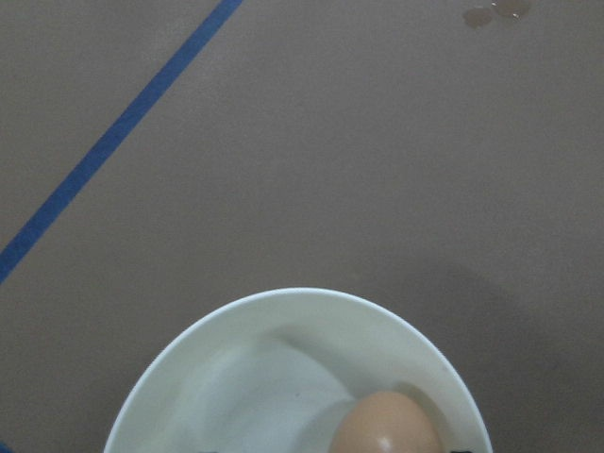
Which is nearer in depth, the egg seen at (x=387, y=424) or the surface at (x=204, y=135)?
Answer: The egg seen at (x=387, y=424)
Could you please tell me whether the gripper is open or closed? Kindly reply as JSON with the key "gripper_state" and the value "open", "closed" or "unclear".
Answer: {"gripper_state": "unclear"}
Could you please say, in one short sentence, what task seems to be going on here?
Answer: It seems to involve picking up an egg from a bowl or placing one in it, though a single photo doesn't show which.
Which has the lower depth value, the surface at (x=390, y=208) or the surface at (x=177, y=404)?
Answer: The surface at (x=177, y=404)
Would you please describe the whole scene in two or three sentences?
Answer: A white bowl, cut off by the bottom edge of the photo, holds a smooth brownish egg and sits on a plain grey-brown surface. A blue stripe runs diagonally across the upper left of the surface. Near the top right there are a couple of small wet-looking spots.
